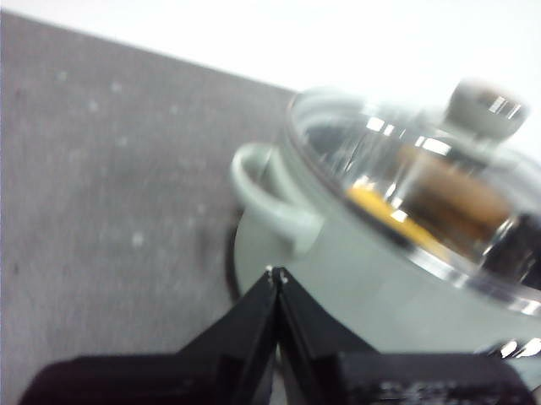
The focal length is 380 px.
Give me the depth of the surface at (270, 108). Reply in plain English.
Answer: 67.6 cm or so.
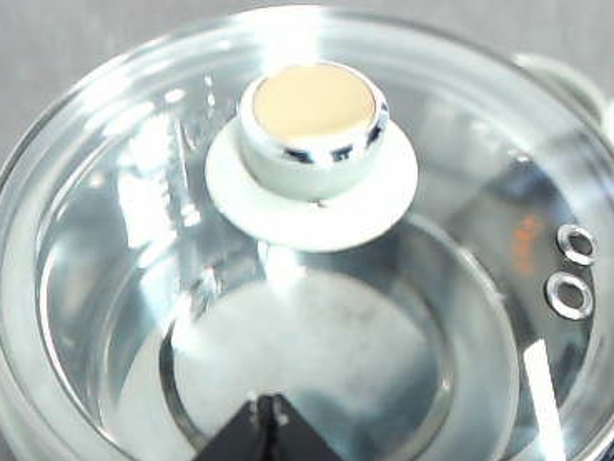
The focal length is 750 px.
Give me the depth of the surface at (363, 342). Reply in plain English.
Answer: 38.8 cm or so.
